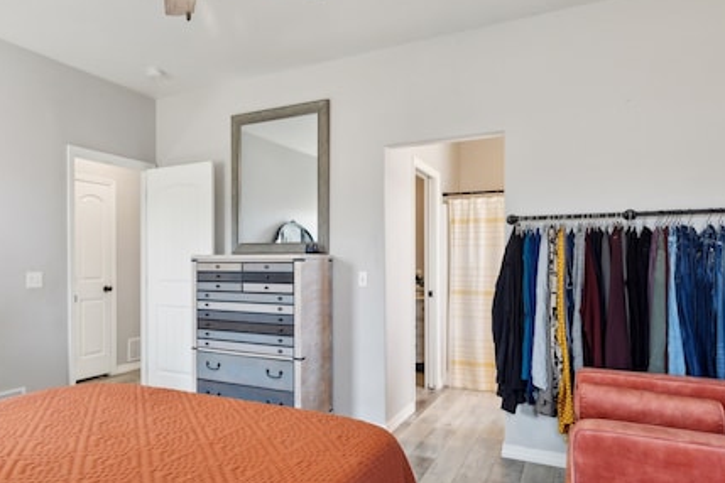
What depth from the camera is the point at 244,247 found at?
3.91 meters

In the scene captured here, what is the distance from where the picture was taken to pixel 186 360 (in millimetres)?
4061

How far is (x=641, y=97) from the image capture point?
2960 mm

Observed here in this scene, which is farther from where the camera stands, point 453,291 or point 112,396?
point 453,291

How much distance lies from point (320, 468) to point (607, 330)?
2091 millimetres

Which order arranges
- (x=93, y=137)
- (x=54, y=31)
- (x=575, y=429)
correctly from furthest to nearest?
(x=93, y=137) > (x=54, y=31) > (x=575, y=429)

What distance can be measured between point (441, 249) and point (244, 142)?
2.01 meters

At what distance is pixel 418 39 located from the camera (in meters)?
3.49

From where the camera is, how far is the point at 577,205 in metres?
3.06

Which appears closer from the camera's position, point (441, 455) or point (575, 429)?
point (575, 429)

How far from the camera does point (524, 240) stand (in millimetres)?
3093

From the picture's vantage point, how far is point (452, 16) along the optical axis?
317cm

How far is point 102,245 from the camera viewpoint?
499cm

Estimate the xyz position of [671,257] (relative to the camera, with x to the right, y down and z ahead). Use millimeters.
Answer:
(1544, 85, 2719)

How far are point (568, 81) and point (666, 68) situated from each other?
0.47 m

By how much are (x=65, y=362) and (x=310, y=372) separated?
74.3 inches

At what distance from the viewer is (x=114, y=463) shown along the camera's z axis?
1206mm

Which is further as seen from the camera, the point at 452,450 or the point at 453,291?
the point at 453,291

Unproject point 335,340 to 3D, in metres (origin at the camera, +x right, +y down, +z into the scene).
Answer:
(-0.21, 0.73, 3.70)

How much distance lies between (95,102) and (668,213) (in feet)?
13.1

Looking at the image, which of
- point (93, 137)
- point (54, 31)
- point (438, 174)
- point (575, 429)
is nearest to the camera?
point (575, 429)

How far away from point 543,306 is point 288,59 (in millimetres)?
2419

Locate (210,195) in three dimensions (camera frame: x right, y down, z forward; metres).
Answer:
(-1.24, -0.37, 4.03)
